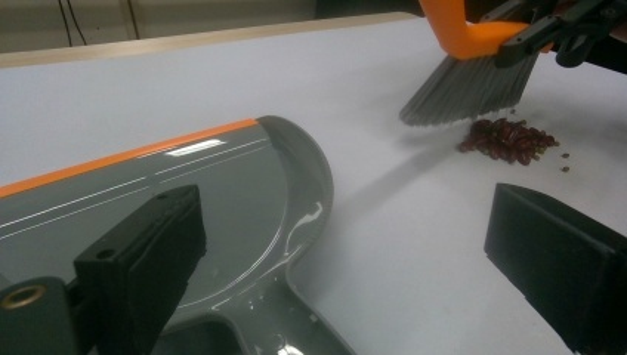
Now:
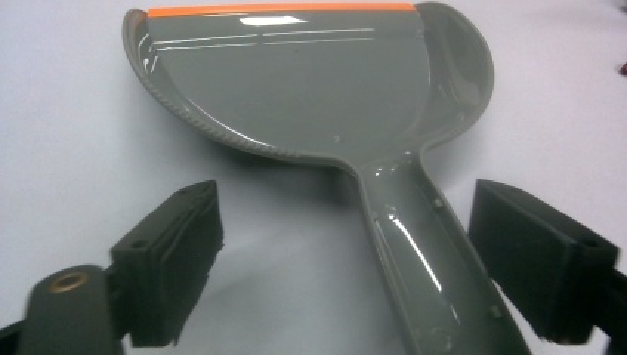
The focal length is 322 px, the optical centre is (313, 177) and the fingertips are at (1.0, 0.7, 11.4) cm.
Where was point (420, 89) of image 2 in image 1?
[280, 199]
